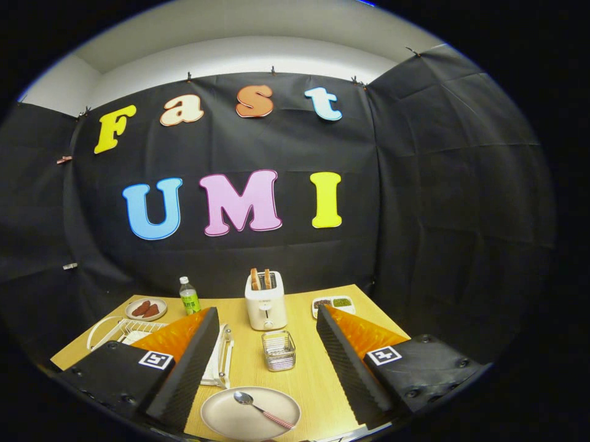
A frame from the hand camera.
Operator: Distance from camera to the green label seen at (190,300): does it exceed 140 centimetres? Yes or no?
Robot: No
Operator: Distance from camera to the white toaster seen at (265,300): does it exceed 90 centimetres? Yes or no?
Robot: No
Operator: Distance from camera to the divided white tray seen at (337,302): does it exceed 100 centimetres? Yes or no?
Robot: No
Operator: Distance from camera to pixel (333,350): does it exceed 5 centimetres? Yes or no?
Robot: Yes
